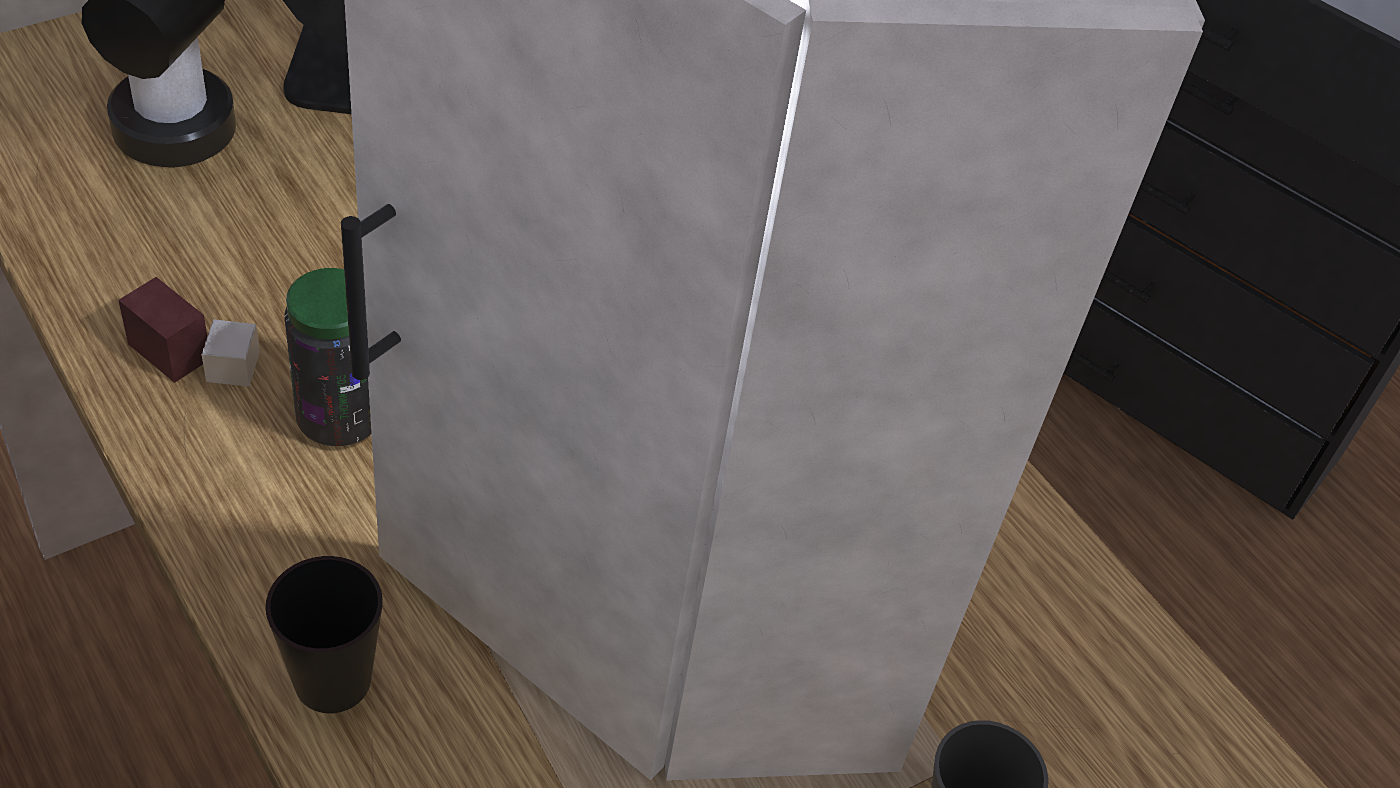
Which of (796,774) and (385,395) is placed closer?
(385,395)

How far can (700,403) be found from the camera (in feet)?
2.862

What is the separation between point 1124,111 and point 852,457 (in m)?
0.253

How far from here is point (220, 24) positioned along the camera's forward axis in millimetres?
1638

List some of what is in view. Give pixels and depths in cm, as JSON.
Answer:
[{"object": "jar", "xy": [324, 361], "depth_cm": 124.2}, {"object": "block", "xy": [164, 328], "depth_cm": 131.8}]

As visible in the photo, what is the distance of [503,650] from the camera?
120.7 cm

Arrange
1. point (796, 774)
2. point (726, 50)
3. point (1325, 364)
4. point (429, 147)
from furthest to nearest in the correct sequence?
point (1325, 364), point (796, 774), point (429, 147), point (726, 50)

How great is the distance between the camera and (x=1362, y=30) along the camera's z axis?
1783 mm

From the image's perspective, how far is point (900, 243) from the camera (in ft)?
2.583

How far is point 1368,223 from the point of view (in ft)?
6.730

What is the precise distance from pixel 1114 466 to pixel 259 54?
1.367 m

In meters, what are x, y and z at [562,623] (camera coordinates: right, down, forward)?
(-0.090, 0.150, 1.120)

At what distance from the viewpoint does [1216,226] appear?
219.9cm

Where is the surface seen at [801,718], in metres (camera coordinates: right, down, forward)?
(0.067, 0.213, 1.122)

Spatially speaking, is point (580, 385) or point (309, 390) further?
point (309, 390)

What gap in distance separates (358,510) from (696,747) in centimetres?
33.2

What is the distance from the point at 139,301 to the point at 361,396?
0.202 m

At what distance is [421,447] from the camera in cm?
111.3
